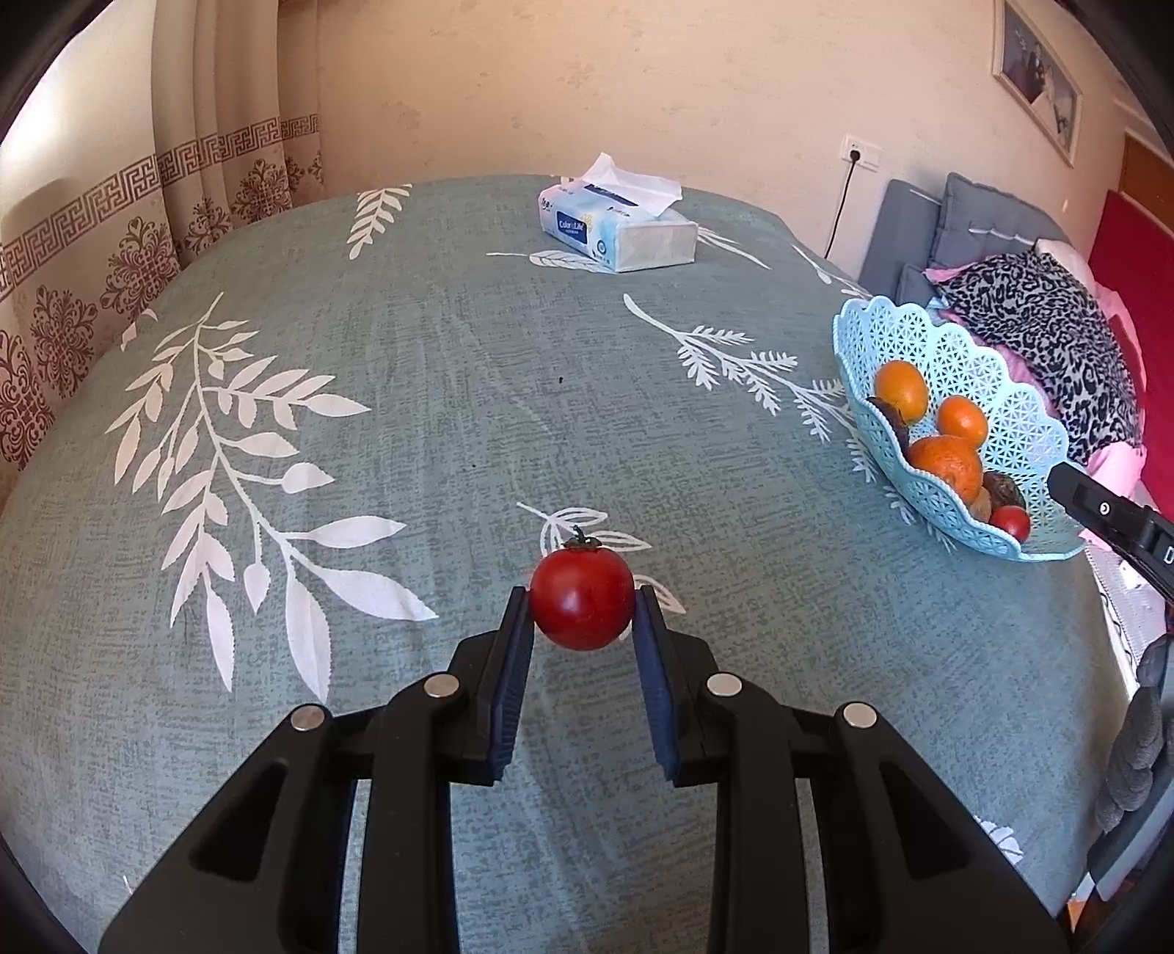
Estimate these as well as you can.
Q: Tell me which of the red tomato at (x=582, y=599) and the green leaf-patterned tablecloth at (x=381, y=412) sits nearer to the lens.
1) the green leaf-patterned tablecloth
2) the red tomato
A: 2) the red tomato
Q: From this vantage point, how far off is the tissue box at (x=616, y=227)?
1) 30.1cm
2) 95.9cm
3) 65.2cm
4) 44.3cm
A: 1) 30.1cm
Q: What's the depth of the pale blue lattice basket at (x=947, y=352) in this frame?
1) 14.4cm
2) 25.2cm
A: 2) 25.2cm
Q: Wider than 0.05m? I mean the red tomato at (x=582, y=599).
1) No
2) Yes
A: 1) No
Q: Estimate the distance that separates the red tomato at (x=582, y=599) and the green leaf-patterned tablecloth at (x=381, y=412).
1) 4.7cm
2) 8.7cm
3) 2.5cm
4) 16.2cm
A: 4) 16.2cm
